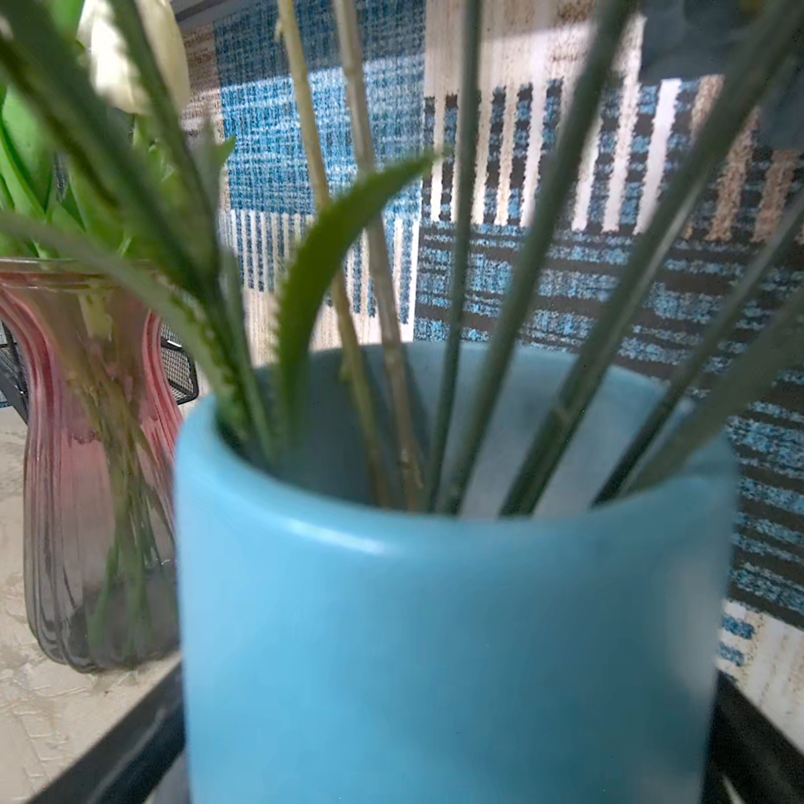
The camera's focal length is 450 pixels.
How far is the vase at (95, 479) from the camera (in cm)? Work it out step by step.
Physical size ≈ 21.0 cm
Edge pixels: (44, 260), (139, 663)
Apparent size = √((139 - 44)² + (663 - 260)²) = 414 px
Distance = focal length × physical size / apparent size = 450 × 21.0 / 414 = 22.8 cm
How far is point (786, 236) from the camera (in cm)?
16.6
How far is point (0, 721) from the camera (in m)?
0.233
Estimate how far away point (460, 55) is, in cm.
23.2
